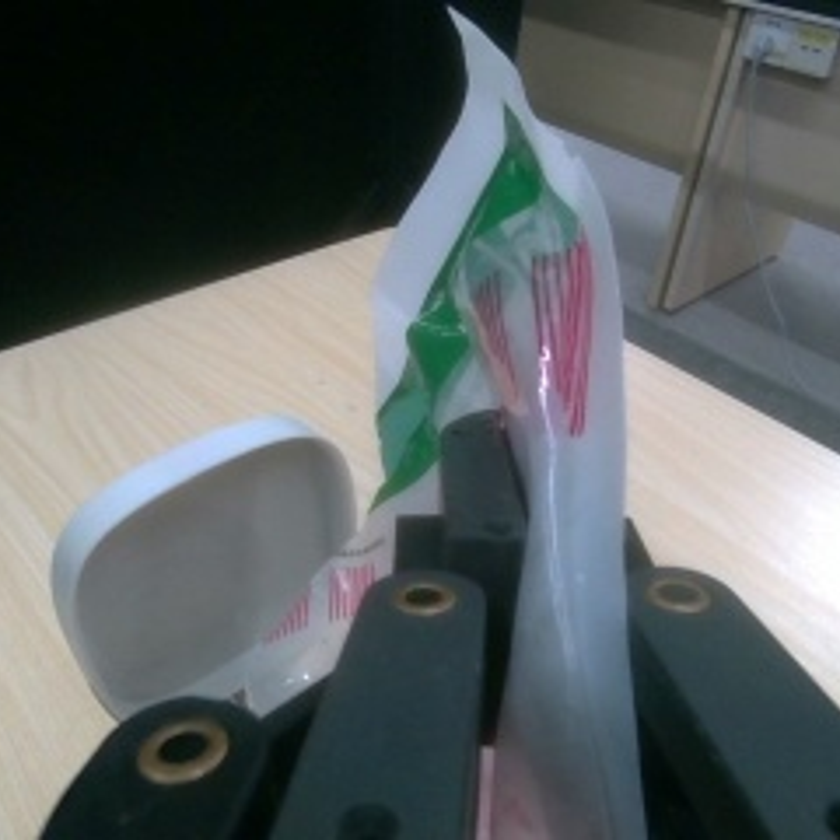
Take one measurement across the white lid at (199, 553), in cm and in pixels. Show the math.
Actual size ≈ 7.3 cm
Edge pixels: (68, 636), (344, 462)
Apparent size = sqrt((344 - 68)^2 + (636 - 462)^2) = 326 px
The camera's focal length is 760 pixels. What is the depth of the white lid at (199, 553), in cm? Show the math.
Distance = focal length * actual size / apparent size = 760 * 7.3 / 326 = 17.0 cm
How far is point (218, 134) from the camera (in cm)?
84.6
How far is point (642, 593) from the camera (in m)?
0.074
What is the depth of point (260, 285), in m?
0.569
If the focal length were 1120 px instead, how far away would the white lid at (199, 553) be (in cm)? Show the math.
Distance = focal length * actual size / apparent size = 1120 * 7.3 / 326 = 25.1 cm
